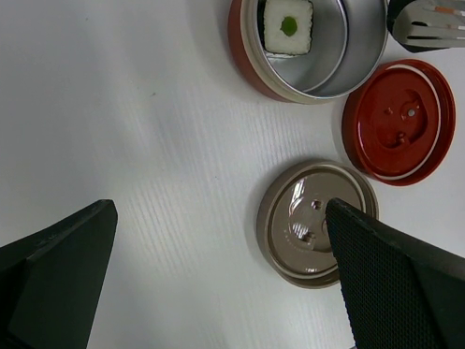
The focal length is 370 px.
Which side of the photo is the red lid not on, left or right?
left
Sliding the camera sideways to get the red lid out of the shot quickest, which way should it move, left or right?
left
